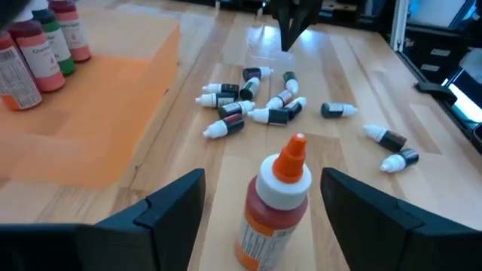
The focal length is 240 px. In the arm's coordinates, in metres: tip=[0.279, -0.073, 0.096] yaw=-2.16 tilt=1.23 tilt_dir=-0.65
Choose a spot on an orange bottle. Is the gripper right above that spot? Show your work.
Orange bottle: at (275, 205)
Going straight down, the gripper lands at: (253, 217)
Gap right in the image ≈ 0.009 m
Gap up in the image ≈ 0.000 m
Image right, in the arm's axes = (cos(yaw), sin(yaw)) = (cos(-2.16), sin(-2.16)) = (-0.556, -0.831)
Image up, in the arm's axes = (-sin(yaw), cos(yaw)) = (0.831, -0.556)
Move = gap right × image right + gap up × image up = 0.009 × (-0.556, -0.831) + 0.000 × (0.831, -0.556) = (-0.005, -0.007) m
New position = tip + move = (0.279, -0.073) + (-0.005, -0.007) = (0.274, -0.080) m
Length of the move = √((-0.005)² + (-0.007)²) = 0.009 m
Lined up (within 0.02 m)? 0.009 < 0.02, so yes
